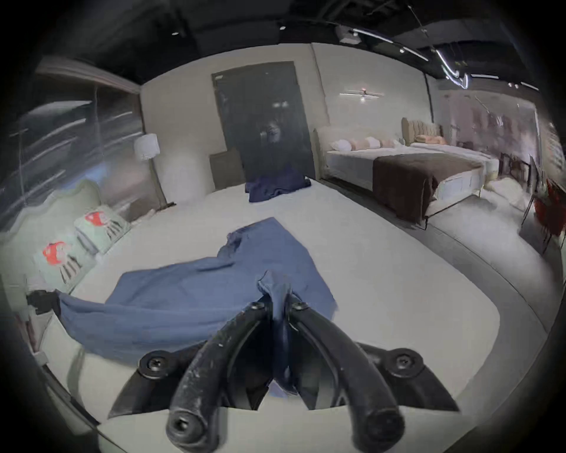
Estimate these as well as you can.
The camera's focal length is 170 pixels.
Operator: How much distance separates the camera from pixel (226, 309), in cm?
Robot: 26.6
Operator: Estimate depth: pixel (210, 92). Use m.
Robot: 2.038
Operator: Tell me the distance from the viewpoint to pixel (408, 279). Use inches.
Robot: 9.8
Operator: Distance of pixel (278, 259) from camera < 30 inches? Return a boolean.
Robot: True
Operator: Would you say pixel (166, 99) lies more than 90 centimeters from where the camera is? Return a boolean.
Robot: True
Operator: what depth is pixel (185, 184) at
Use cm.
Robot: 256.0
